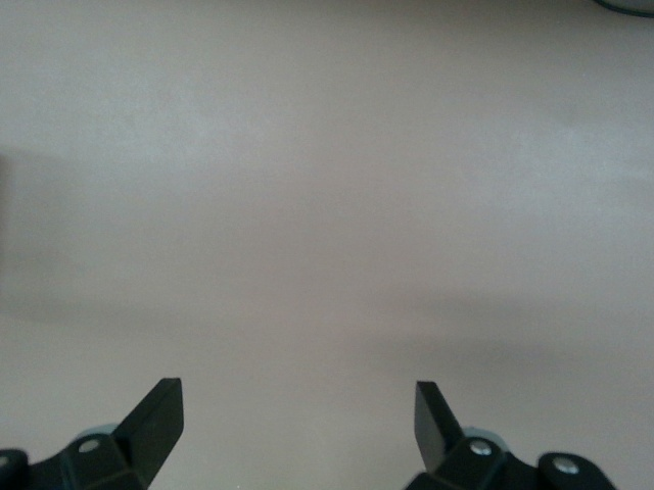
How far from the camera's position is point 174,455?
2.066 feet

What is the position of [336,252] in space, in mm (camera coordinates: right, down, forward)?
(11, 9, 590)

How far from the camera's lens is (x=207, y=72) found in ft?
1.830

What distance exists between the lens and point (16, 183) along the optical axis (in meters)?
0.576

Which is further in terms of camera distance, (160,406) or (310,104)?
(310,104)

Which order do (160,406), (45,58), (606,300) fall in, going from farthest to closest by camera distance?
(606,300) > (45,58) > (160,406)

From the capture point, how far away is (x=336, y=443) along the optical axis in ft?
2.060

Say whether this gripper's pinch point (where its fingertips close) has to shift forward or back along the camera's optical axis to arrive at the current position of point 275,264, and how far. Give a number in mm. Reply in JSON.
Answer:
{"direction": "forward", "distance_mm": 428}

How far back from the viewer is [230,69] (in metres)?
0.558

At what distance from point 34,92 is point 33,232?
0.202 m

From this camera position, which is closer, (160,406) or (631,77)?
(160,406)

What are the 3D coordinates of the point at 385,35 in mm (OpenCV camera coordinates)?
(79, -297, 552)

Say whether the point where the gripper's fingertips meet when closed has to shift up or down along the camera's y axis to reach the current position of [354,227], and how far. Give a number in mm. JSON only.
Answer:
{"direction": "up", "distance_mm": 88}

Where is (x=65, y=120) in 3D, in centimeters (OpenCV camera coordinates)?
(-38.1, -18.2, 56.6)

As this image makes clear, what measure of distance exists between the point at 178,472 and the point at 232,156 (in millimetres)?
510

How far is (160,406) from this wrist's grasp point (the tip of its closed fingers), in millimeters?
57

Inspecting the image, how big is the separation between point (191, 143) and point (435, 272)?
40.6 centimetres

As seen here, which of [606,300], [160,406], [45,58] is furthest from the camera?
[606,300]

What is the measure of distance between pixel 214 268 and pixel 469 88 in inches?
17.93

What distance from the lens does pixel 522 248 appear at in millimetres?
590

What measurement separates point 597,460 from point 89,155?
91.8 cm

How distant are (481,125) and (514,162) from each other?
73mm

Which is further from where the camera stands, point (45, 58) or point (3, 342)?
point (3, 342)

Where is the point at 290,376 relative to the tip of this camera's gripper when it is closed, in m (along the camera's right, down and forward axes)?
(-0.050, 0.142, 0.450)

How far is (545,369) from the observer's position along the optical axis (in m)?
0.613

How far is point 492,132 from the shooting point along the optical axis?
569mm

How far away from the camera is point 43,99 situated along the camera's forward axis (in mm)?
562
